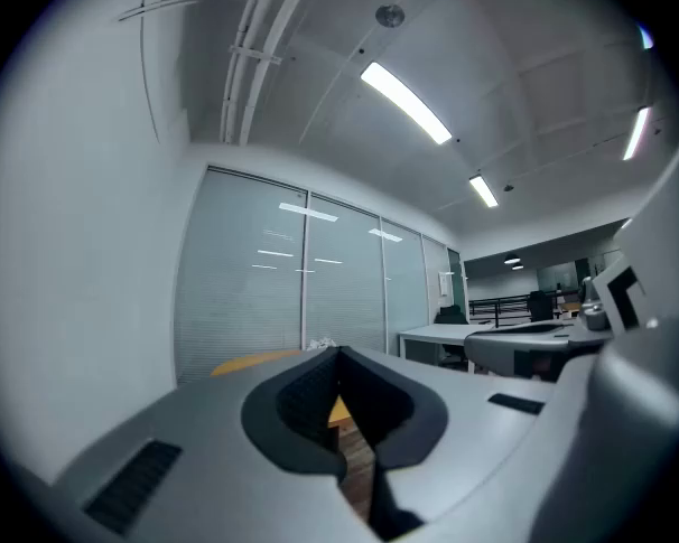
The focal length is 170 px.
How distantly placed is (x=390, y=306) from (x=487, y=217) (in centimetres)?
405.4

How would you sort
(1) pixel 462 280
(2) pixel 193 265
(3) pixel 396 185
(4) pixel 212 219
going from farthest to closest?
(1) pixel 462 280
(3) pixel 396 185
(4) pixel 212 219
(2) pixel 193 265

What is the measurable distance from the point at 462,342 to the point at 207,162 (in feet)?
9.55

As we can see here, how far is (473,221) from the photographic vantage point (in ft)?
12.71

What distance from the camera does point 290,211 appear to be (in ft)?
5.15

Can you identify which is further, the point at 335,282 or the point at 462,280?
the point at 462,280

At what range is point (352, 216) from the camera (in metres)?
2.00

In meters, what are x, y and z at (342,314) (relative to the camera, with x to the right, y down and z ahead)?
(0.029, 0.440, 1.716)

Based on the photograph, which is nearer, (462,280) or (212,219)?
(212,219)

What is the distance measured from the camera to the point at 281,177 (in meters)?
1.54

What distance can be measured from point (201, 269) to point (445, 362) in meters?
3.46

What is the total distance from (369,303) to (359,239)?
78.1 centimetres

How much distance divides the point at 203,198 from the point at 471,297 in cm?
584.2

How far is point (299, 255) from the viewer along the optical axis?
1559mm

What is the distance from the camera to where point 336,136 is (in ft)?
6.28

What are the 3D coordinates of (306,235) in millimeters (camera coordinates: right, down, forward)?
(-324, -352, 1617)

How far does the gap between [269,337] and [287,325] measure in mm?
184

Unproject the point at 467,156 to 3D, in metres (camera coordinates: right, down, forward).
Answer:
(2.257, -2.007, 2.193)

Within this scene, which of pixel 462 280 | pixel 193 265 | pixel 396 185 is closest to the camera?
pixel 193 265

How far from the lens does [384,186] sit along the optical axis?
8.182 feet

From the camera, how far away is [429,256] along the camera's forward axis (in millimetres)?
2920

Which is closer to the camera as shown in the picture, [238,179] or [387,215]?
[238,179]

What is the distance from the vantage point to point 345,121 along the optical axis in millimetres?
1716
